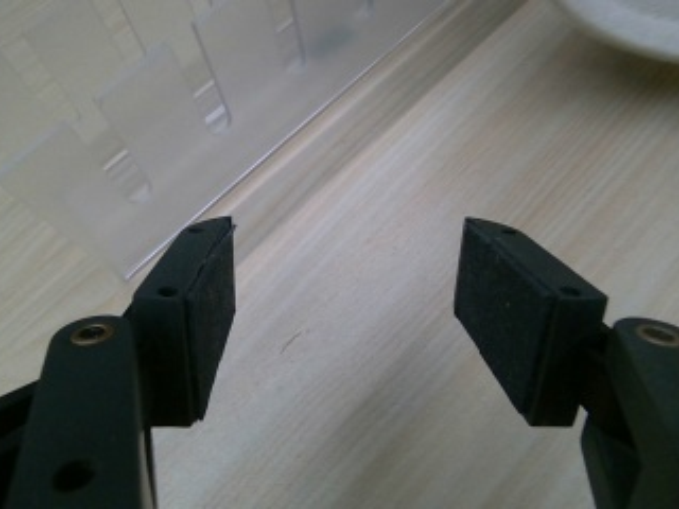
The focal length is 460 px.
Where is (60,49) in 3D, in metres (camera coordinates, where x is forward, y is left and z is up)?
(0.172, 0.108, 0.080)

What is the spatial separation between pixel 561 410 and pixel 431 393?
0.058 meters

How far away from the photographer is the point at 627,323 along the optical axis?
0.251 ft

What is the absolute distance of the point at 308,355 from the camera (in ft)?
0.496

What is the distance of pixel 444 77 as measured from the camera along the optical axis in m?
0.202

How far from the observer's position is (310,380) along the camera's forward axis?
0.147m

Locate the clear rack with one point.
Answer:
(153, 117)

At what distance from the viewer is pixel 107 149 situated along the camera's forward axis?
5.56 inches

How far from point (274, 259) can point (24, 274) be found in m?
0.114

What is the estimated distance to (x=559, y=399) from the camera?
0.083 m

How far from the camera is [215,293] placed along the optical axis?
91 millimetres

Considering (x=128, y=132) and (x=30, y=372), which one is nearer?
(x=128, y=132)

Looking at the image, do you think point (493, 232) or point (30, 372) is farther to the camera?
point (30, 372)

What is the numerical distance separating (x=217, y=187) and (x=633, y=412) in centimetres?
15.8

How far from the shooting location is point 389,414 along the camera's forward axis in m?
0.138

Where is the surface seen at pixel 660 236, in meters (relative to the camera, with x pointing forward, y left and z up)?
(0.150, -0.101, 0.006)

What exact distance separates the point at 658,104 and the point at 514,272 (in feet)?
0.444

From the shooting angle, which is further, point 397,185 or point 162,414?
point 397,185
